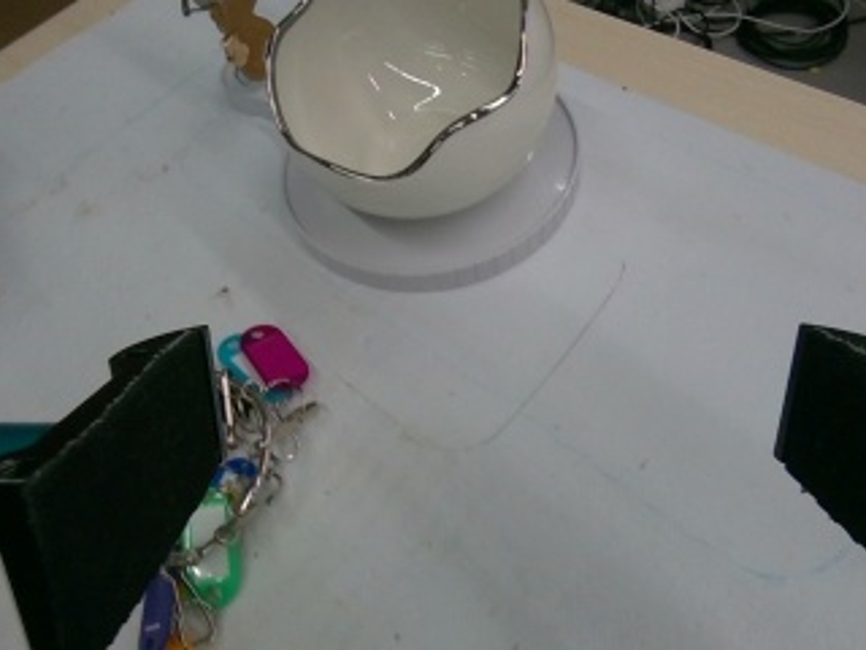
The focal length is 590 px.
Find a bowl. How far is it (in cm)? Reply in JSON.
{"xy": [412, 79], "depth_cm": 32.0}
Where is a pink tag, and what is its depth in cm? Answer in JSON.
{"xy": [274, 358], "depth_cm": 28.3}
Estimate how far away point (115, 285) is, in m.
0.332
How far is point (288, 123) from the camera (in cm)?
27.4
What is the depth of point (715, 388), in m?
0.254
